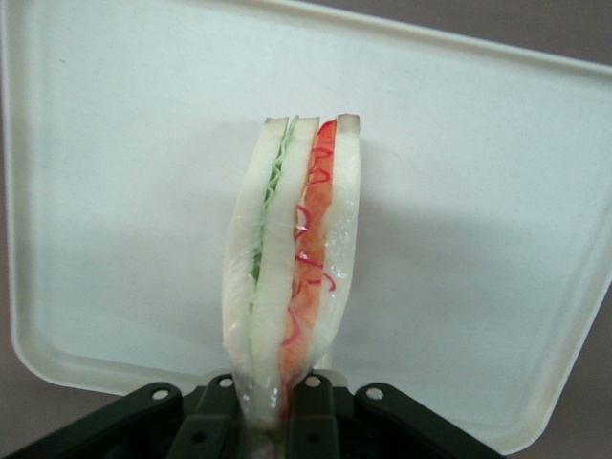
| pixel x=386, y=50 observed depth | 8.3 inches |
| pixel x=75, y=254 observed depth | 9.7 inches |
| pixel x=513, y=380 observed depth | 10.6 inches |
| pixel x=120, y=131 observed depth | 8.9 inches |
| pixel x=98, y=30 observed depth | 8.2 inches |
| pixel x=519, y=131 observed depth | 8.7 inches |
